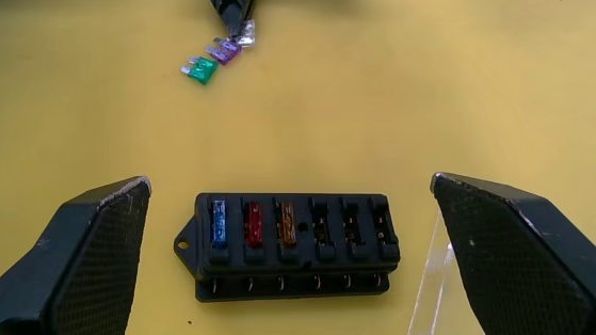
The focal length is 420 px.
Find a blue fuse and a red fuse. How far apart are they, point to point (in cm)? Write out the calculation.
Blue fuse: pixel (218, 205), depth ≈ 18.4 cm
Red fuse: pixel (253, 237), depth ≈ 17.8 cm
Offset in the image plane ≈ 2.0 cm
Depth offset = 18.4 - 17.8 = 0.6 cm
Straight-line distance = sqrt(offset in the image plane^2 + depth offset^2) = sqrt(2.0^2 + 0.6^2) = 2.1 cm
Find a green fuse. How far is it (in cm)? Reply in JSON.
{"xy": [202, 69], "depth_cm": 25.0}
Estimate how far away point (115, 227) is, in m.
0.080
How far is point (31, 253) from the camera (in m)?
0.064
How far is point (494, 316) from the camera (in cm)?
8.0
